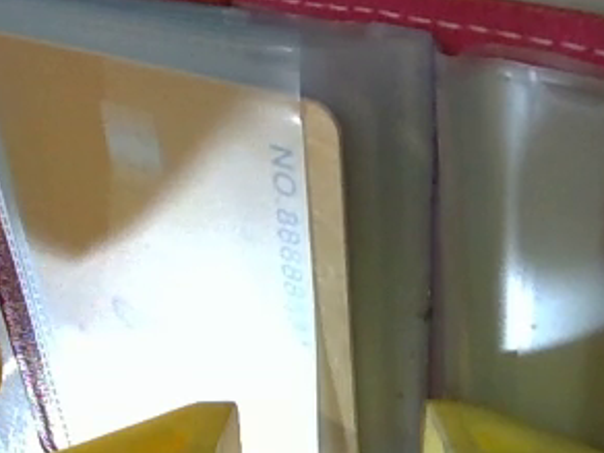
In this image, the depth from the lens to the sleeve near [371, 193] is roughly 7.6 cm.
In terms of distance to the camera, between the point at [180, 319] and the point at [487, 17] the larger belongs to the point at [180, 319].
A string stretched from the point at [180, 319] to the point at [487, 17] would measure 5.6 cm.
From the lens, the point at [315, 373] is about 9.2 cm away.
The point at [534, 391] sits 8.2 cm from the camera.
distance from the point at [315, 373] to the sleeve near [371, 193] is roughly 2.5 cm
